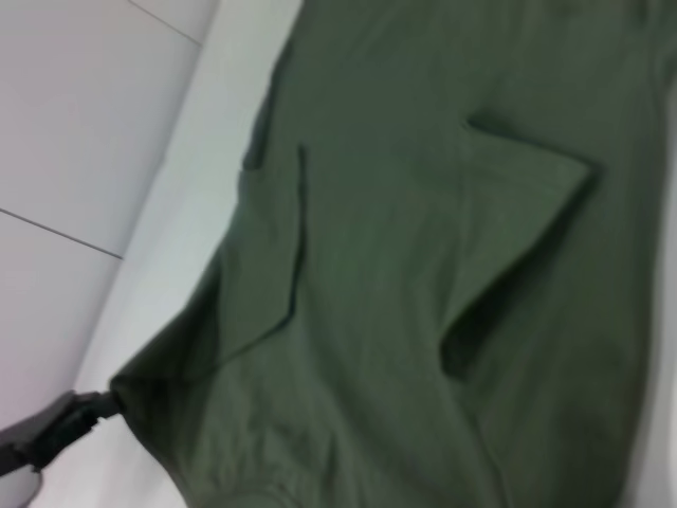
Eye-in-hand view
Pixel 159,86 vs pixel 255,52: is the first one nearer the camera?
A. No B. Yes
A
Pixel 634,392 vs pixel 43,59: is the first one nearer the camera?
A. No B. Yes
B
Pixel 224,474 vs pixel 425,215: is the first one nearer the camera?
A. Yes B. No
B
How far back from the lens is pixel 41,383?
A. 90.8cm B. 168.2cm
A
